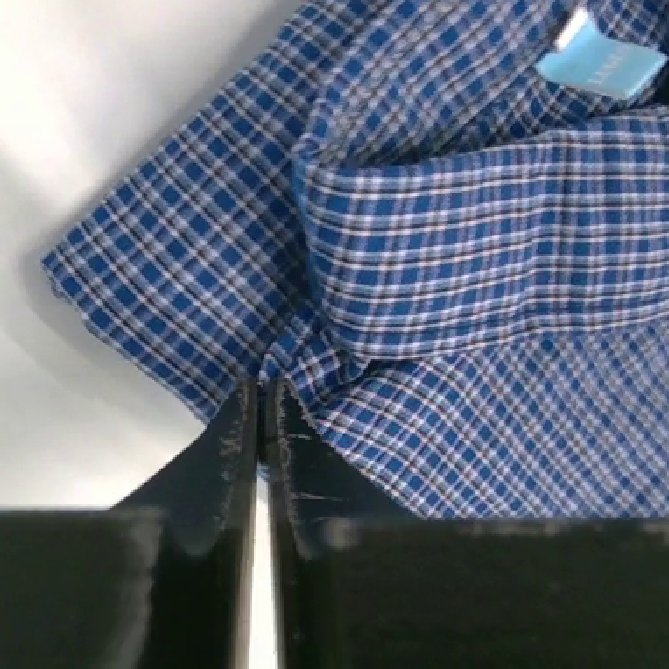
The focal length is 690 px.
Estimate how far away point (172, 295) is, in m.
0.154
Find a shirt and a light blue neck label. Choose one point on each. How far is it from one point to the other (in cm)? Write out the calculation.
Shirt: pixel (491, 239), depth ~ 16.5 cm
Light blue neck label: pixel (599, 63), depth ~ 16.9 cm
Offset across the image ~ 5.2 cm
Depth offset = 16.9 - 16.5 = 0.4 cm
Total distance = sqrt(offset across the image**2 + depth offset**2) = sqrt(5.2**2 + 0.4**2) = 5.2 cm
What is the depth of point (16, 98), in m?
0.144
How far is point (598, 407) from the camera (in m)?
0.201
